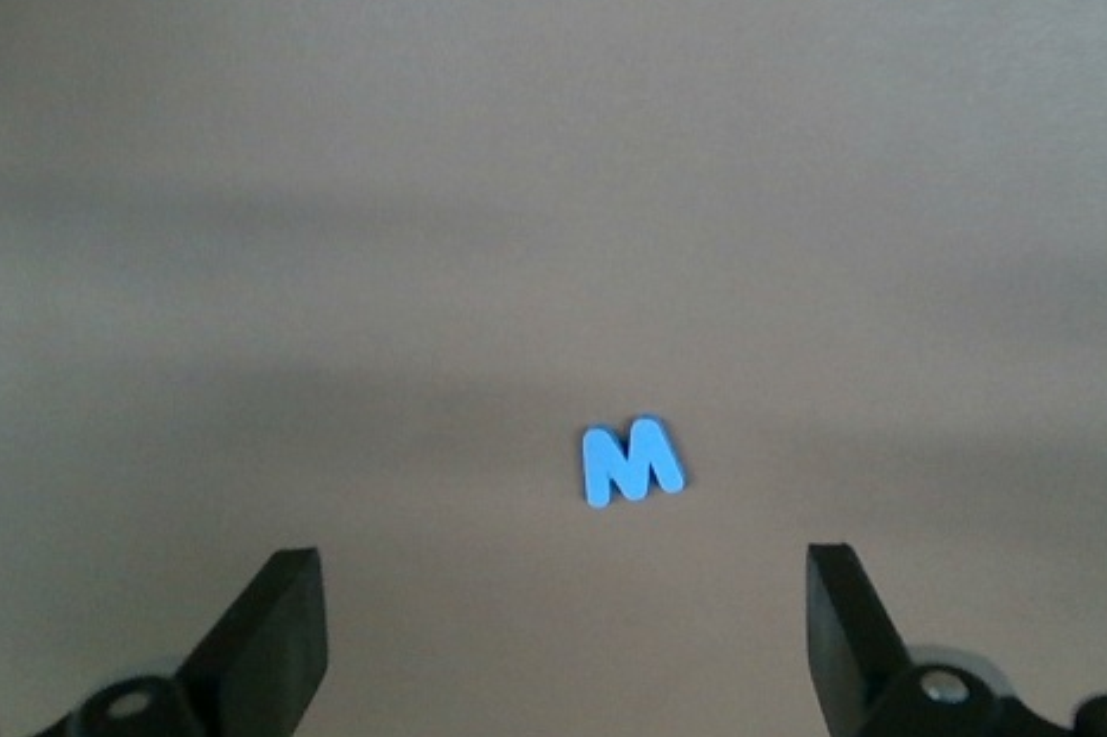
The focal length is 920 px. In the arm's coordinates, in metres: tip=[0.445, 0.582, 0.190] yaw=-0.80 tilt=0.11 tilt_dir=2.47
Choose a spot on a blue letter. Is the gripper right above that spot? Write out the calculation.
Blue letter: at (650, 456)
Going straight down, the gripper lands at: (646, 324)
Offset right in the image ≈ 0.001 m
Offset up in the image ≈ -0.050 m
Image right, in the arm's axes = (cos(yaw), sin(yaw)) = (cos(-0.80), sin(-0.80)) = (0.697, -0.717)
Image up, in the arm's axes = (-sin(yaw), cos(yaw)) = (0.717, 0.697)
Move = offset right × image right + offset up × image up = 0.001 × (0.697, -0.717) + (-0.050) × (0.717, 0.697) = (-0.035, -0.036) m
Goal = tip + move = (0.445, 0.582) + (-0.035, -0.036) = (0.410, 0.546) m
Length of the move = √((-0.035)² + (-0.036)²) = 0.050 m
Lined up (within 0.02 m)? 0.050 ≥ 0.02, so no
